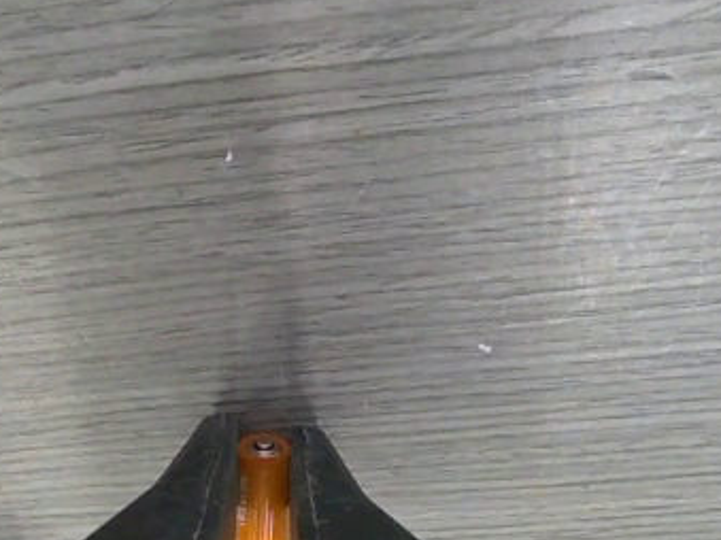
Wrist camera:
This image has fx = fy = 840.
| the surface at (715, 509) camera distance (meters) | 0.156 |
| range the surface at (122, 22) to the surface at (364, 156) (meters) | 0.042 |
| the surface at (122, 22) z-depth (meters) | 0.124 |
